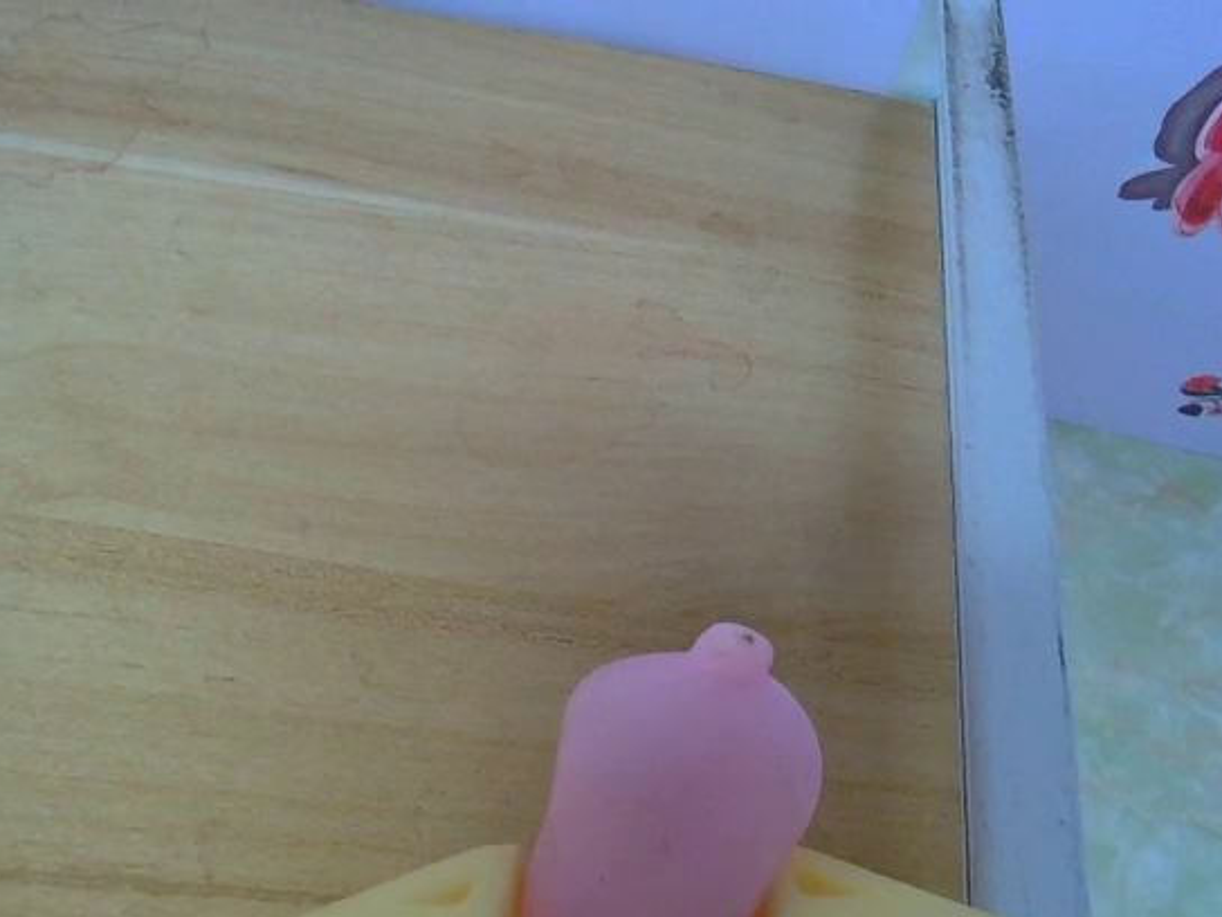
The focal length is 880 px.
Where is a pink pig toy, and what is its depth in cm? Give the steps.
Position in the image: (688, 758)
Edges: (542, 827), (774, 880)
Size in pixels = sqrt((774 - 542)**2 + (880 - 827)**2) = 238 px
True size ~ 2.1 cm
Distance from the camera = focal length * true size / size in pixels = 880 * 2.1 / 238 = 7.8 cm
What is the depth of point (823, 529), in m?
0.136
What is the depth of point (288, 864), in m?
0.108
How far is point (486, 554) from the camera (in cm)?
12.9
